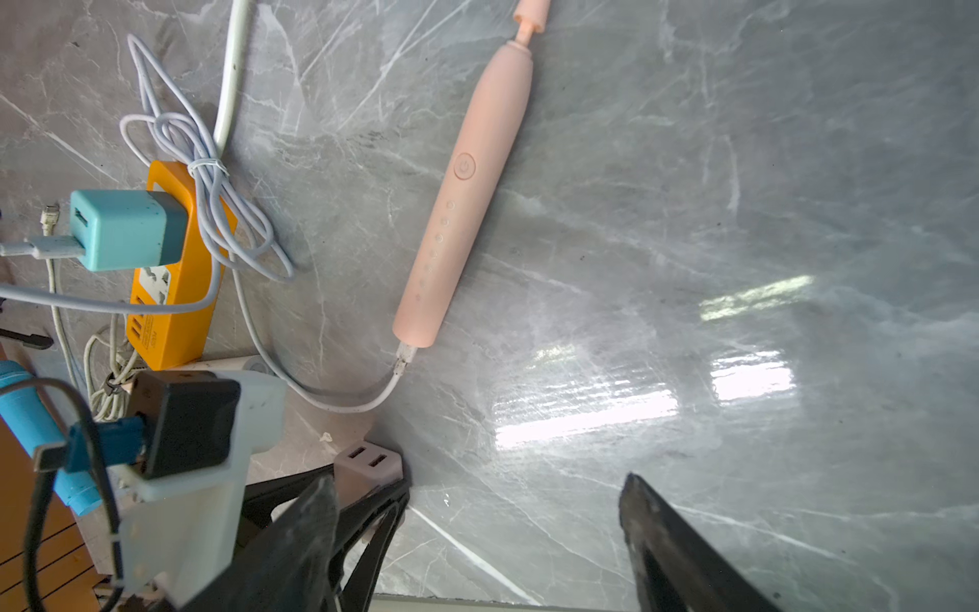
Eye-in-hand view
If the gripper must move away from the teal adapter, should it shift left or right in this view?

right

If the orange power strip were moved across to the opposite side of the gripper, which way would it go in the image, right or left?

right

